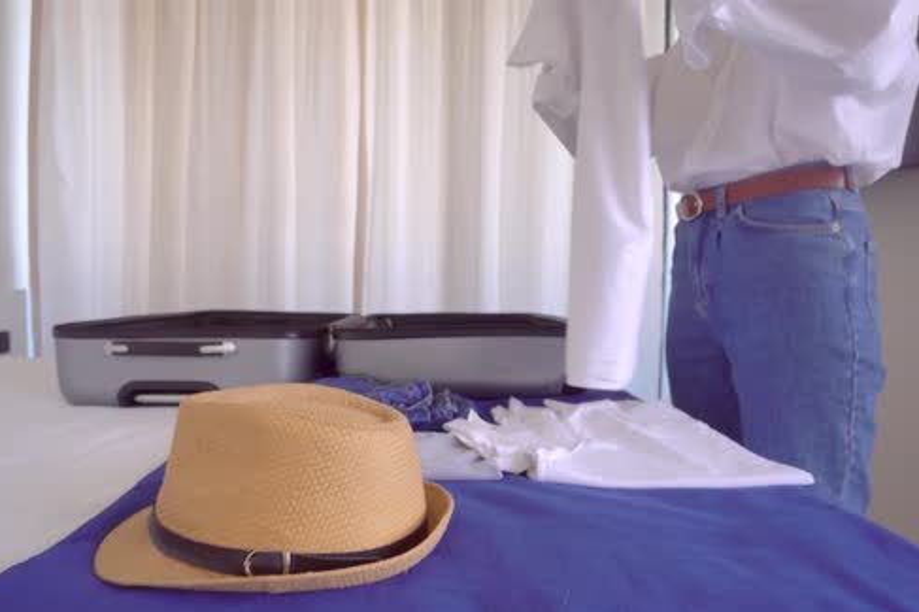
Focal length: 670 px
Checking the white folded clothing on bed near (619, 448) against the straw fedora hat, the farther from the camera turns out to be the white folded clothing on bed.
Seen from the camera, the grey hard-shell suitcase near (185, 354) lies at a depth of 1017 millimeters.
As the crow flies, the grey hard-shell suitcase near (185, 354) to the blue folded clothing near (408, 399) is 357 millimeters.
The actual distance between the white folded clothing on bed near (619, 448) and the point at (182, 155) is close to 1865 millimeters.
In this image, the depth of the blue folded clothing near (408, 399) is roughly 930 millimeters.
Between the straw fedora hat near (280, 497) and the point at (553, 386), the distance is 628 millimeters.
